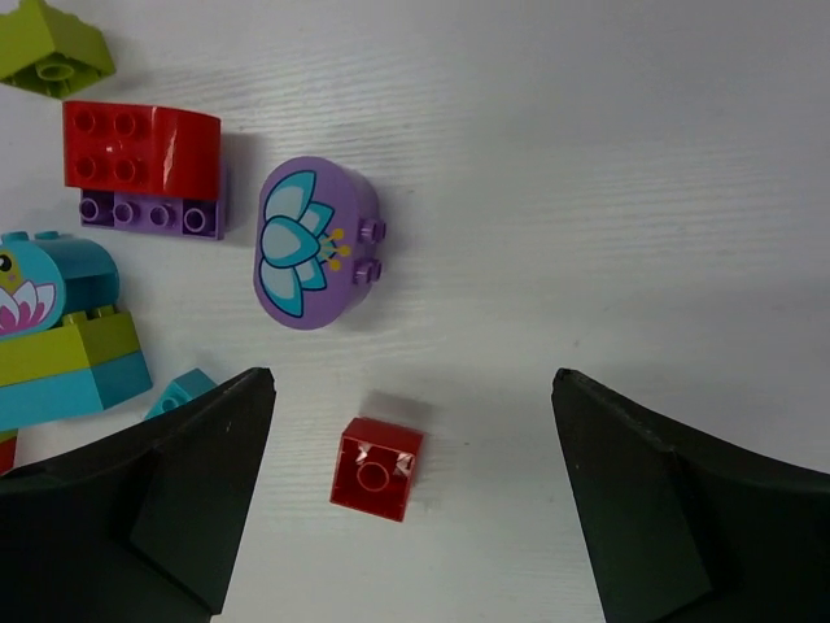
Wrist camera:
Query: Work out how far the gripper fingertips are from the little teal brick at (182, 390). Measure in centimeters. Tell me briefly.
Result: About 12.0 centimeters from the little teal brick at (182, 390).
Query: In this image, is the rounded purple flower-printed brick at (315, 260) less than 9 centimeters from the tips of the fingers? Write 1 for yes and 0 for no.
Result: 1
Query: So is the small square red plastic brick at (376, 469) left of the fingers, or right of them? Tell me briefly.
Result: Left!
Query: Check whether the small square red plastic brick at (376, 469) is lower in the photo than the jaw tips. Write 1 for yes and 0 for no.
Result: 1.
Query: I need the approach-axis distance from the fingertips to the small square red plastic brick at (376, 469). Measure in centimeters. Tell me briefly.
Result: 0.7 centimeters.
